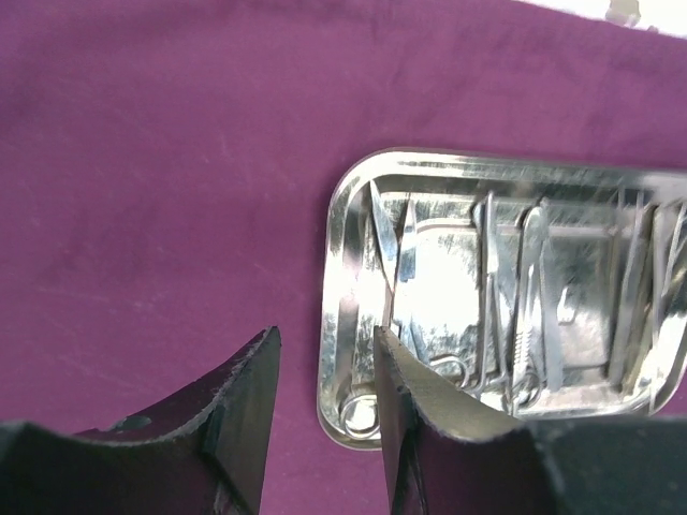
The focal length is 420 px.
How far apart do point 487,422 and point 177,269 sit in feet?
0.555

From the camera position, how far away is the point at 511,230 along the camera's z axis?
0.752 feet

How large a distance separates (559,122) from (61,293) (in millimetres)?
260

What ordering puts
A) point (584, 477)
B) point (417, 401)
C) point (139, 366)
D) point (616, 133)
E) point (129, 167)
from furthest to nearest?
point (616, 133), point (139, 366), point (129, 167), point (417, 401), point (584, 477)

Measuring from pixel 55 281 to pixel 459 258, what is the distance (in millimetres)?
197

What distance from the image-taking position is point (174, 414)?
2.94 inches

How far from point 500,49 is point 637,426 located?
211mm

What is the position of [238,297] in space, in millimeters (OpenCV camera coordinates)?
(-55, 18, 208)

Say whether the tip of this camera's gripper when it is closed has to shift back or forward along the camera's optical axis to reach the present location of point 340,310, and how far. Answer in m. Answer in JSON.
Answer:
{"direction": "forward", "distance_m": 0.069}

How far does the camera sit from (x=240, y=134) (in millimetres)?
187

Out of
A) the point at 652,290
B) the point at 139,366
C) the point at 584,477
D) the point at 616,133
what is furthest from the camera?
the point at 652,290

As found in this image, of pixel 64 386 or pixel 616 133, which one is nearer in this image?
pixel 64 386

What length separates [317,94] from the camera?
0.622 feet

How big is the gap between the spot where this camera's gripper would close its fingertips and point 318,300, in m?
0.070

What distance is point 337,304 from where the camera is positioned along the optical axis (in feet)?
0.707

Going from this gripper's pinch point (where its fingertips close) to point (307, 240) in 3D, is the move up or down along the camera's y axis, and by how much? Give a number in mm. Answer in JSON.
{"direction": "up", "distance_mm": 34}

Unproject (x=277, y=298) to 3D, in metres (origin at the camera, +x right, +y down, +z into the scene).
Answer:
(-0.037, 0.019, 0.212)

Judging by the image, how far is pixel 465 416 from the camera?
0.071 meters

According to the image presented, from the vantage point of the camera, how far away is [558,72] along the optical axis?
0.211 m

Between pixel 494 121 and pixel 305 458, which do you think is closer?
pixel 494 121

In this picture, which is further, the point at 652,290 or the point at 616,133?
the point at 652,290

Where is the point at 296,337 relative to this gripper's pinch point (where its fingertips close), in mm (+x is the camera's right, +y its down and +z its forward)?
(-20, 16, 71)

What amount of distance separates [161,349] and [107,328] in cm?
2.6

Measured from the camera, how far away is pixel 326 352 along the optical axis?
222 millimetres

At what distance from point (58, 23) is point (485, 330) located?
0.247 meters

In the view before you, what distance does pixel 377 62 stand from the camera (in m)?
0.191

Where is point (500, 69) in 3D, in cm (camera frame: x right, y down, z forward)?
(7.4, -9.5, 20.5)
